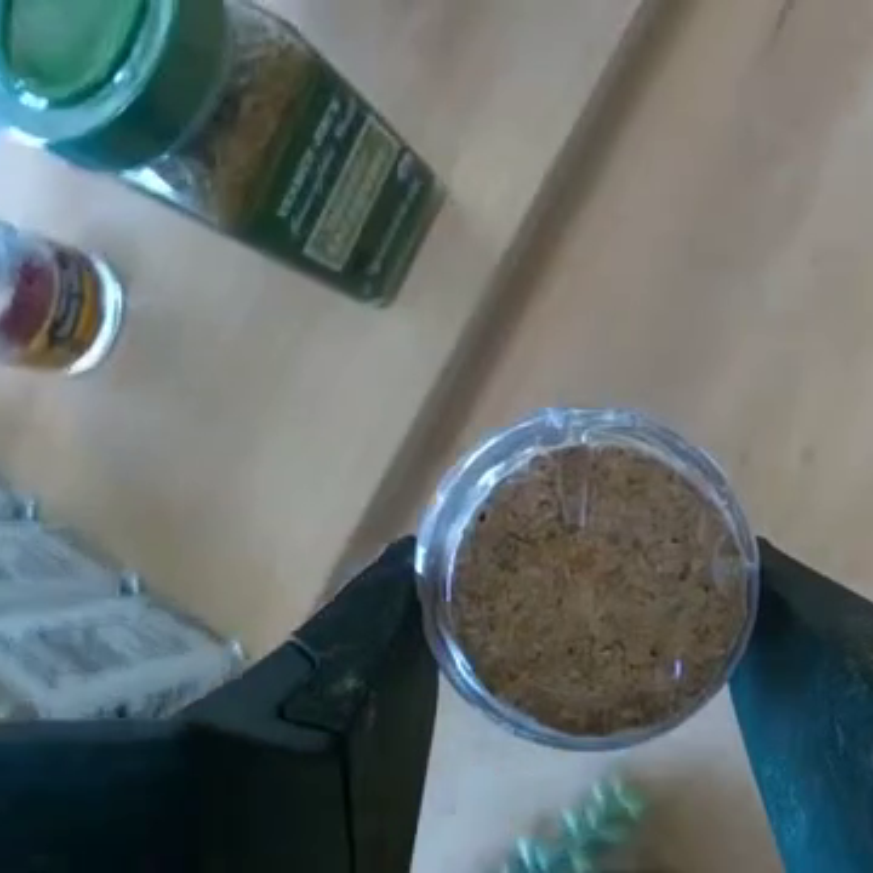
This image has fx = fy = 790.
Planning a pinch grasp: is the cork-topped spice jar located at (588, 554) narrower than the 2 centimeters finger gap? No
